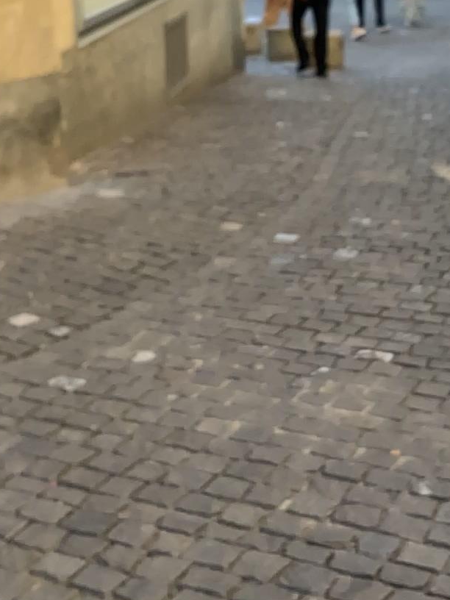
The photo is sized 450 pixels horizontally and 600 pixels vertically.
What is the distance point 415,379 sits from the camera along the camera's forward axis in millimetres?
3486

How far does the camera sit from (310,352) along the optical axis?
3.70 m

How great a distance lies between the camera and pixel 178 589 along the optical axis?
2.47 m

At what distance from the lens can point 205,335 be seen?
3.83 m

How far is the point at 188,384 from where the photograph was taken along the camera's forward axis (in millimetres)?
3454
